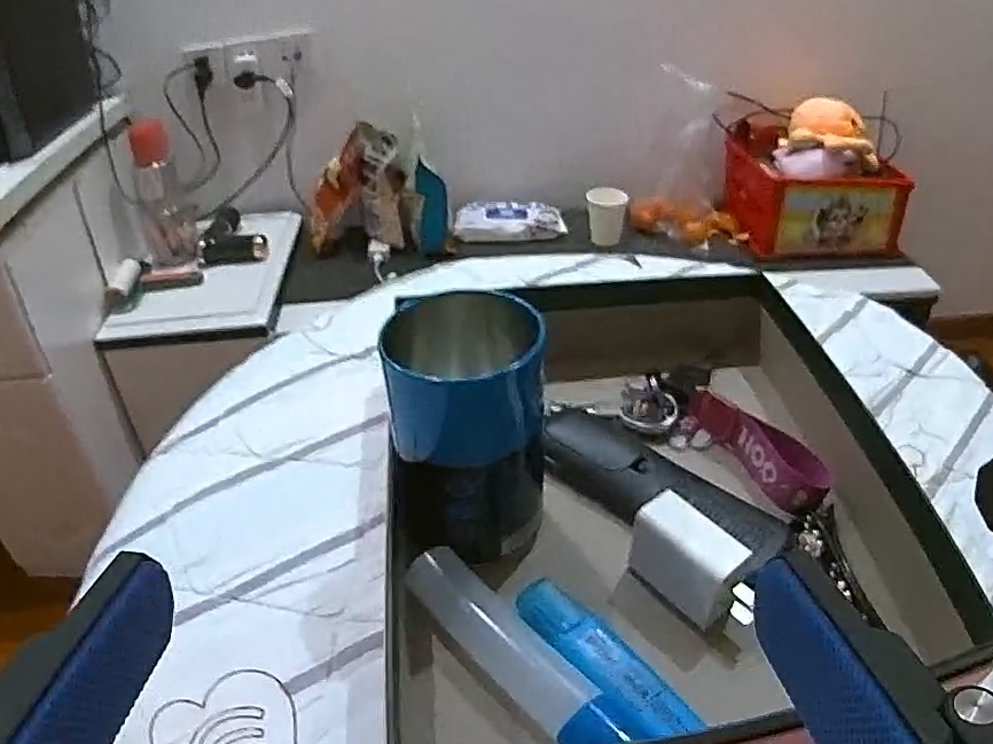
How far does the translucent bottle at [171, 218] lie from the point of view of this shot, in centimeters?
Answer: 113.6 cm
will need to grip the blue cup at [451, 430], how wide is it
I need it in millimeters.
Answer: 60 mm
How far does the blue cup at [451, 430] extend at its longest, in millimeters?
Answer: 110 mm
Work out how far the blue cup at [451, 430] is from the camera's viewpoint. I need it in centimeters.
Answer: 26.4 cm
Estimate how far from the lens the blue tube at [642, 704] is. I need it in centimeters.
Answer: 23.2 cm
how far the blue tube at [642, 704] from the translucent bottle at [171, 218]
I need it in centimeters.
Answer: 112.1 cm
